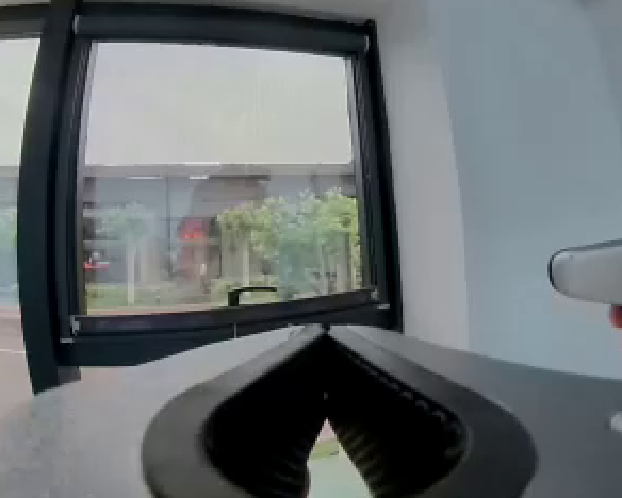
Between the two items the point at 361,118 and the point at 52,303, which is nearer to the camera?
the point at 52,303

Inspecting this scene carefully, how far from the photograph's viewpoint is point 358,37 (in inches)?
31.97

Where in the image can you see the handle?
(233,296)

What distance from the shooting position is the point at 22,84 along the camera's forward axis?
0.589 metres

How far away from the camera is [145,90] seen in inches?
28.36

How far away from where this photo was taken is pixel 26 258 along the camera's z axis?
0.583 metres

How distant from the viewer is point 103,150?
70.7 cm

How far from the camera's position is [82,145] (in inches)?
26.00

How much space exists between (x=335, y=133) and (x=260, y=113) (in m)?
0.229

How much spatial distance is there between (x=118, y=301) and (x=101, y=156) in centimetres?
36.6

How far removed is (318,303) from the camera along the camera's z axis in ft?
2.817

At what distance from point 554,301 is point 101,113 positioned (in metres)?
1.258

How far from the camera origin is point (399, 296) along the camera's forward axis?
87.3cm

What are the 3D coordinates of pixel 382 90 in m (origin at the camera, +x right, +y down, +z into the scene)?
(0.210, -0.454, 0.838)

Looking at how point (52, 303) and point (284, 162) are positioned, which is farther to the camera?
point (284, 162)

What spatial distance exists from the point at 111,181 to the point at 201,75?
0.370m

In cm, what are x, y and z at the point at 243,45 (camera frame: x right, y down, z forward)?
(-19.4, -55.9, 76.6)
